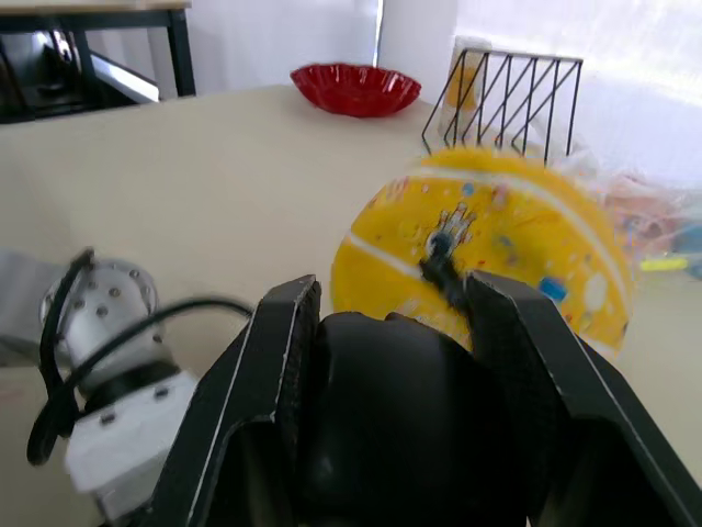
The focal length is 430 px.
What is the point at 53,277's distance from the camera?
0.23 m

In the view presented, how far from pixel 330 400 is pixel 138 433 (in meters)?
0.12

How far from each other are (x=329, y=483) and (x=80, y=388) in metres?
0.21

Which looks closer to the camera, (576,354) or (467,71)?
(576,354)

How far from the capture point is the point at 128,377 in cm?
21.5

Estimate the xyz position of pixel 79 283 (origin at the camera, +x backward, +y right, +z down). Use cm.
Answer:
(-22.7, -14.4, 1.1)

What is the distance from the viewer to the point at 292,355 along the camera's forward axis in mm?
68

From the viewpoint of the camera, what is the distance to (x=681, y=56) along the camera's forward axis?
1.959ft

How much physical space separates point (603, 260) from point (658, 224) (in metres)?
0.36

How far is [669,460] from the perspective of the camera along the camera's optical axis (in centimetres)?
5.4

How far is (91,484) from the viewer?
5.62 inches

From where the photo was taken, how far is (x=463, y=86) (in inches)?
25.76

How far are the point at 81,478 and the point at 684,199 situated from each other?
2.066 ft

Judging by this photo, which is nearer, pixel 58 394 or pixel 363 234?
pixel 58 394

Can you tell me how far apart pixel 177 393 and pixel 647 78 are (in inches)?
29.95

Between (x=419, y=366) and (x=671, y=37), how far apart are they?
0.76 meters

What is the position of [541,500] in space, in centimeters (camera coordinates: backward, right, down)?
(-6.1, 2.7, 3.4)

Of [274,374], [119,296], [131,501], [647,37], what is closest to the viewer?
[274,374]

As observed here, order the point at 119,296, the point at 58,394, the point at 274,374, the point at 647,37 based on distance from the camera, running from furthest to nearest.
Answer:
1. the point at 647,37
2. the point at 119,296
3. the point at 58,394
4. the point at 274,374

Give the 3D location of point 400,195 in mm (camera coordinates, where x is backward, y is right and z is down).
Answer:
(-248, 28, -38)

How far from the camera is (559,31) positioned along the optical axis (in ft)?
2.31

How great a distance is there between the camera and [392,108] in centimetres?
73.7

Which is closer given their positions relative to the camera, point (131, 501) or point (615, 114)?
point (131, 501)
